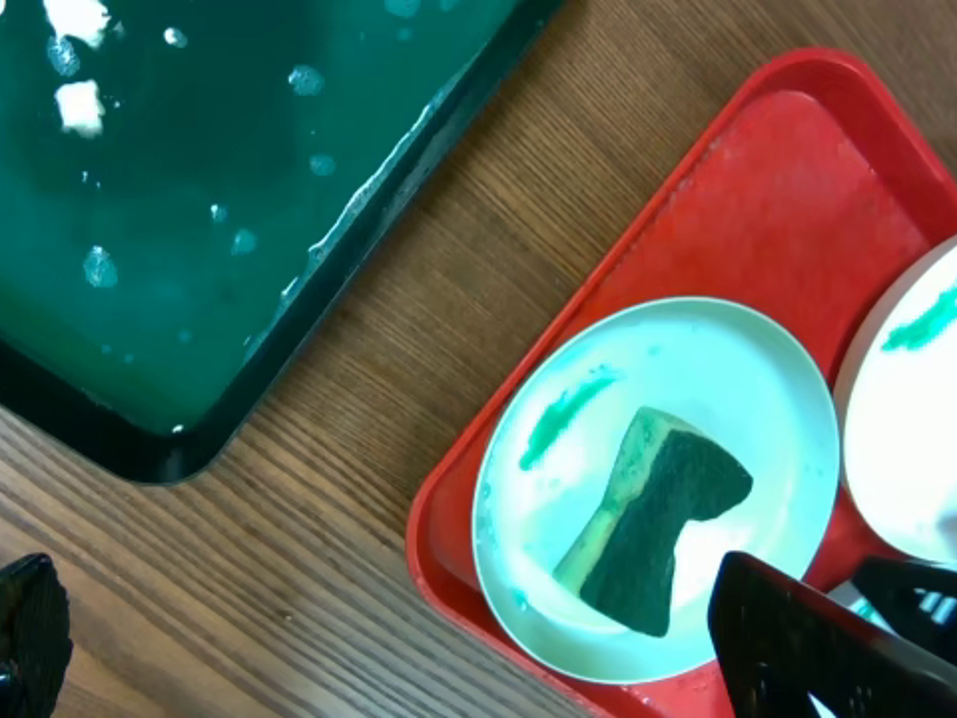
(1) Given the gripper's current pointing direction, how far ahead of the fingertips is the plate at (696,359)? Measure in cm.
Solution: Approximately 20.0 centimetres.
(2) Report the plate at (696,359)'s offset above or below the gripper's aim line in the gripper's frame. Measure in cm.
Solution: 6.0 centimetres down.
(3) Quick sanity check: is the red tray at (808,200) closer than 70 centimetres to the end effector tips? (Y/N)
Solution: Y.
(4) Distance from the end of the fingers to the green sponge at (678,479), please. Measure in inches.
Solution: About 8.8 inches.
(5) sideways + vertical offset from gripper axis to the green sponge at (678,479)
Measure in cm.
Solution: 12.5 centimetres to the right; 9.7 centimetres down.
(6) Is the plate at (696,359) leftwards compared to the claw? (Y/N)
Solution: N.
